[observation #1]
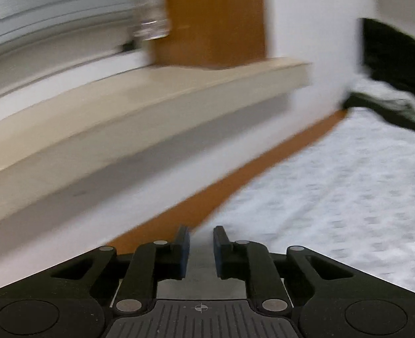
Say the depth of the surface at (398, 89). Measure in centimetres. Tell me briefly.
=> Looks like 36.7 cm.
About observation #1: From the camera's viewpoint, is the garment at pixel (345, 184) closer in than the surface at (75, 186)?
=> no
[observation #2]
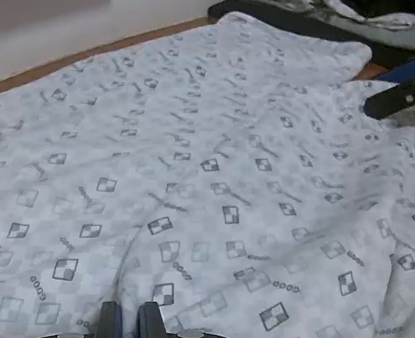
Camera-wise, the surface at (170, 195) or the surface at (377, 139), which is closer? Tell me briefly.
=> Closer: the surface at (170, 195)
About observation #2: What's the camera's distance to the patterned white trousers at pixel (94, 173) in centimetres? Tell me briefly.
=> Around 24.6 cm.
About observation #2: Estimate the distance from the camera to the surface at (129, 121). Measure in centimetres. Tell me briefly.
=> About 30.6 cm from the camera.
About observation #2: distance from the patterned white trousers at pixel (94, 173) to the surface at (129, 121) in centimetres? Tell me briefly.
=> Somewhere around 6.9 cm.
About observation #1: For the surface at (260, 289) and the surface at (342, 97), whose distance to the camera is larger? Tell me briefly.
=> Looks like the surface at (342, 97).
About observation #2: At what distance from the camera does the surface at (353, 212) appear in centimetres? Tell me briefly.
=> About 21.9 cm.
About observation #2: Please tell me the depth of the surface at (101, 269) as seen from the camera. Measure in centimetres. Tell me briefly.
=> Looks like 18.2 cm.
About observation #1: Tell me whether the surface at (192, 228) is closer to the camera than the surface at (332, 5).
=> yes
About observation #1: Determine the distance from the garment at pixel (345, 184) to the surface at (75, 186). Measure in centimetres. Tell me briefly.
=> About 25.0 cm.
